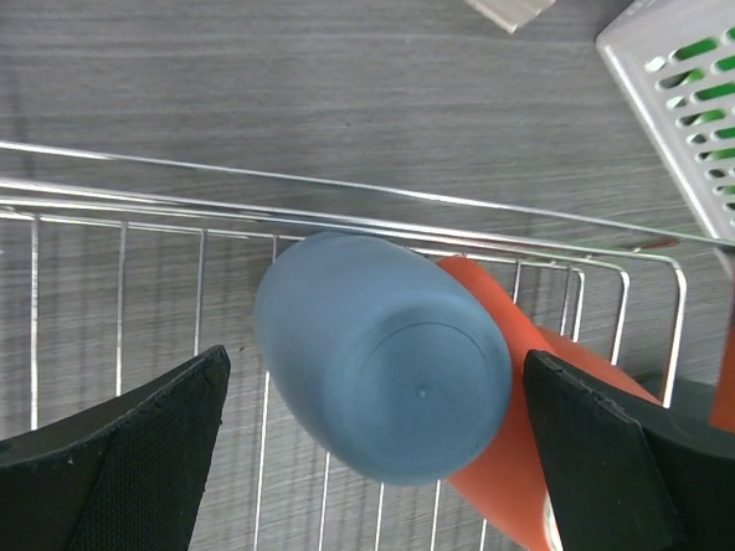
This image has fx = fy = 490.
Figure out the distance from the fingertips to the adjoining light blue cup at pixel <386, 359>.
3.2cm
